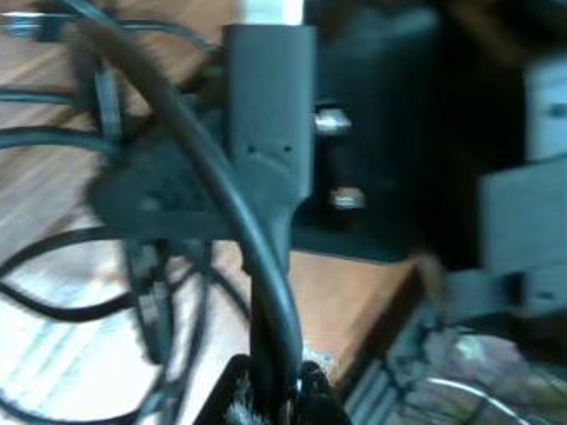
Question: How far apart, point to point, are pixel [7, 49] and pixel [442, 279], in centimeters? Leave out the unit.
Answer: 20

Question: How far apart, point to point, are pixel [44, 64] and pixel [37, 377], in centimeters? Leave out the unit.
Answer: 14

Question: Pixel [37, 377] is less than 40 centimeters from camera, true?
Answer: Yep.

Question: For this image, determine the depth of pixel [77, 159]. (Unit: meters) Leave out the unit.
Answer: 0.25

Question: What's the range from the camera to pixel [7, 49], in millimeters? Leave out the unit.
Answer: 220

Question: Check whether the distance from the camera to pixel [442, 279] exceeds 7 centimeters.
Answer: Yep.

